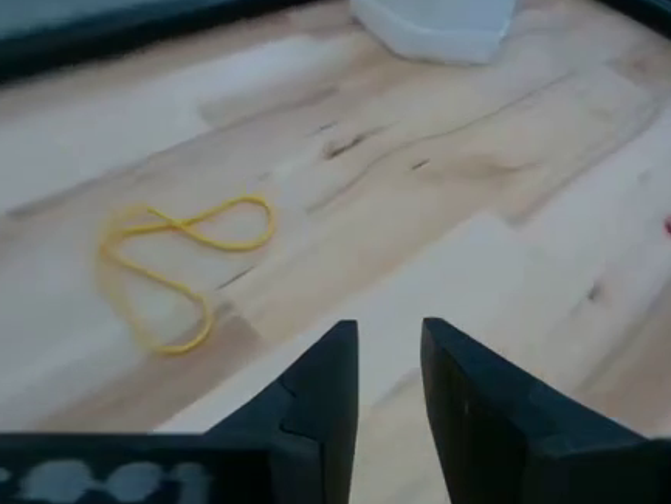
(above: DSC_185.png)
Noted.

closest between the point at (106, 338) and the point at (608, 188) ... the point at (106, 338)
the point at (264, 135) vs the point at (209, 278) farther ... the point at (264, 135)
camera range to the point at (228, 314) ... 21.7 cm
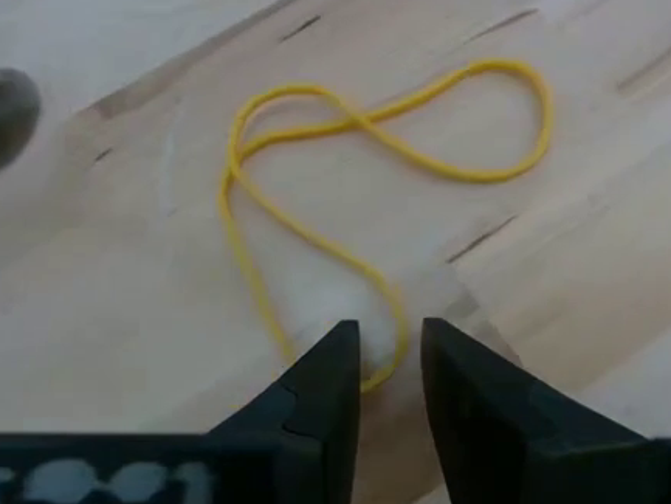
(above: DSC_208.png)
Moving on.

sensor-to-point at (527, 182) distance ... 11.9 cm
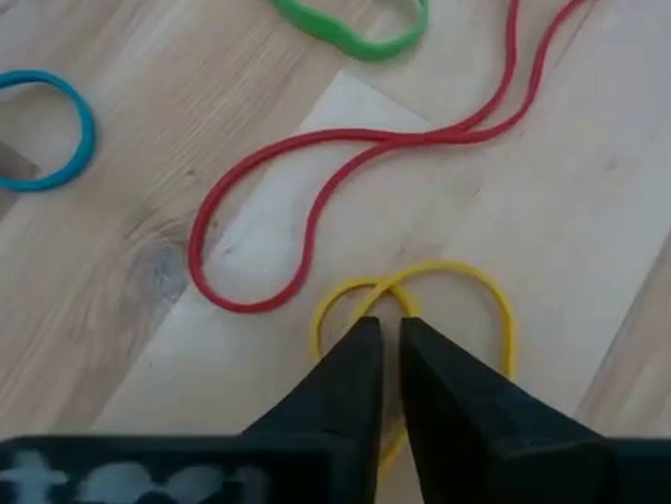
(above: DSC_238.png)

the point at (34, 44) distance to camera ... 11.2 cm
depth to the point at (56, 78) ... 10.8 cm
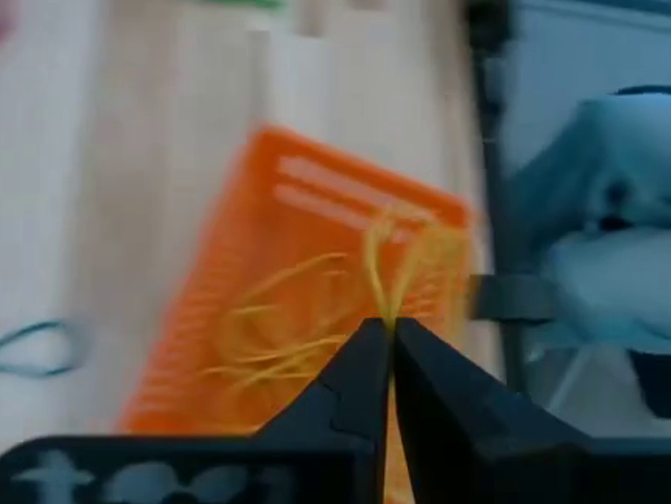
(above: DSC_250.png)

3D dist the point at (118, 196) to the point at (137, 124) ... 4.4 cm
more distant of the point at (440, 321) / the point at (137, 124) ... the point at (137, 124)
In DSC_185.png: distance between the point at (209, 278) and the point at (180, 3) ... 22.0 cm
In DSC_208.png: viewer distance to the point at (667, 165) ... 11.6 cm
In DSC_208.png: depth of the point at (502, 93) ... 12.8 cm
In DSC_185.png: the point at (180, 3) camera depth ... 34.3 cm
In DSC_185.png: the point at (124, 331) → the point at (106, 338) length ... 0.7 cm
